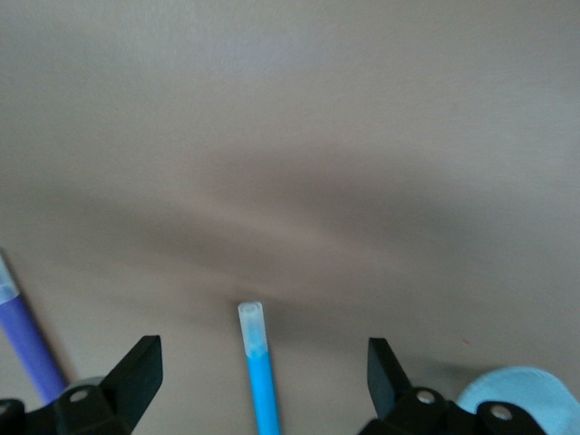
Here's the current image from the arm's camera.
### Where in the image can you see a blue marker?
[258, 372]

### Tell me how far it is between the surface at [272, 257] and the surface at [477, 105].
About 14.6 cm

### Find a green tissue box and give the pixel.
Can't see any green tissue box

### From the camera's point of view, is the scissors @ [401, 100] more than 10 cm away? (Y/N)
Not in view

